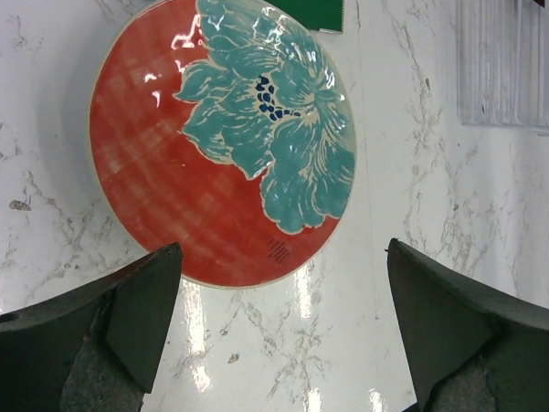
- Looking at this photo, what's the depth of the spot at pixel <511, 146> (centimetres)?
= 53.5
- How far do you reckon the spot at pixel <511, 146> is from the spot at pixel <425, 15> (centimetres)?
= 25.9
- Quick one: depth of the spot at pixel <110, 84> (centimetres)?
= 21.7
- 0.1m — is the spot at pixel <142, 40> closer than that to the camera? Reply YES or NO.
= NO
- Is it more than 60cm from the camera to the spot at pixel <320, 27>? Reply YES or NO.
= NO
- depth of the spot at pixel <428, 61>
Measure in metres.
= 0.421
